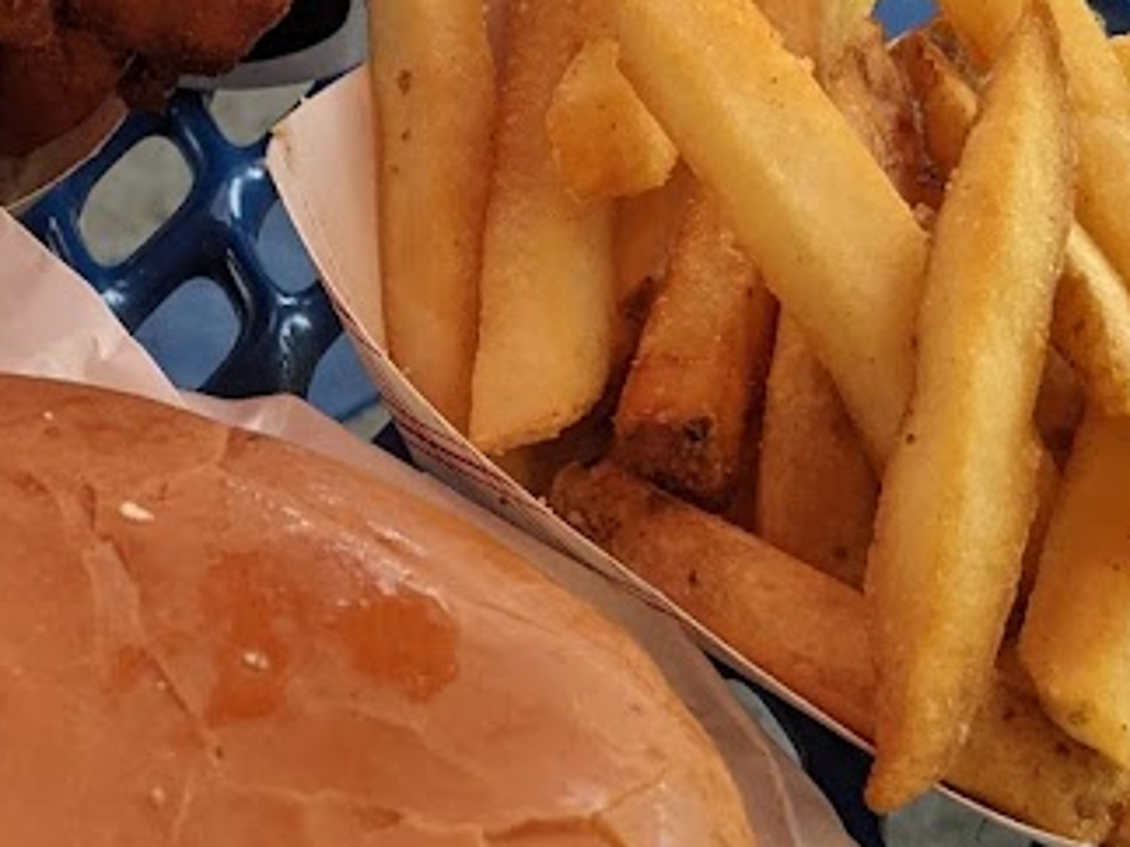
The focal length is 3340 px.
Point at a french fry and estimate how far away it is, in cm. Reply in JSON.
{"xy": [974, 425], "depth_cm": 29.1}
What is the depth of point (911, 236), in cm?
30.9
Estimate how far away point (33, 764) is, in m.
0.262
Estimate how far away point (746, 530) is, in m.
0.328
